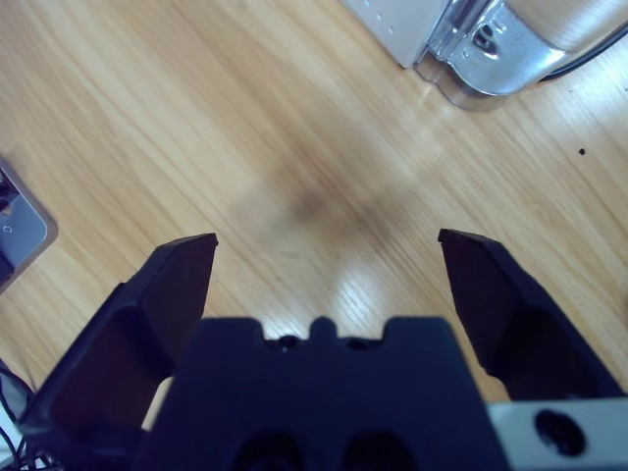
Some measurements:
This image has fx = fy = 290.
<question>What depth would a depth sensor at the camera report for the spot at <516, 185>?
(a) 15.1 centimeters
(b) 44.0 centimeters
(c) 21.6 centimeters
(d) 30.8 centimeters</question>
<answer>(c) 21.6 centimeters</answer>
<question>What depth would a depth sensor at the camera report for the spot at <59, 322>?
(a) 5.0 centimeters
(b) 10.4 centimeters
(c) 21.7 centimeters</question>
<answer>(c) 21.7 centimeters</answer>
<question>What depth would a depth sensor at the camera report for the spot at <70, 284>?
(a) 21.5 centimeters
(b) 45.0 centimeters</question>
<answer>(a) 21.5 centimeters</answer>
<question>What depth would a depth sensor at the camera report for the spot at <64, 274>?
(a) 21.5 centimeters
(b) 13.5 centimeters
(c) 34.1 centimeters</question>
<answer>(a) 21.5 centimeters</answer>
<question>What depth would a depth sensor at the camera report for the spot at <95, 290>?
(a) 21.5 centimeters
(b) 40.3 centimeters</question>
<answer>(a) 21.5 centimeters</answer>
